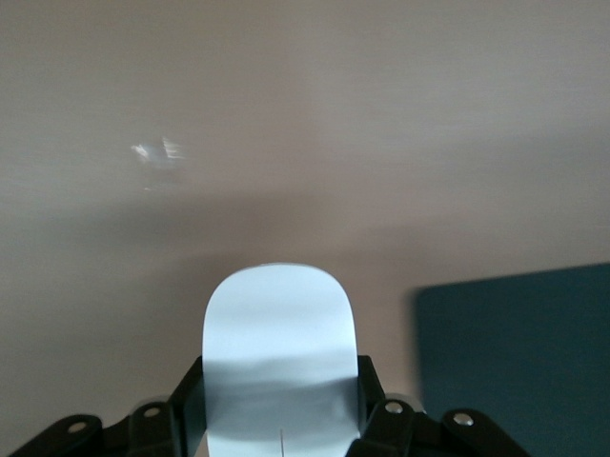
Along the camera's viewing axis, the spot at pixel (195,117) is 23.4 centimeters out.
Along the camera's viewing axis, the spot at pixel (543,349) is 26.5 centimeters out.
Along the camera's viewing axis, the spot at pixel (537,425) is 27.6 centimeters out.
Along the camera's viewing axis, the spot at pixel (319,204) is 24.5 centimeters out.
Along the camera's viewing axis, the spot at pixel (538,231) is 25.0 centimeters out.
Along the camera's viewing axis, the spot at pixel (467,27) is 22.6 centimeters out.
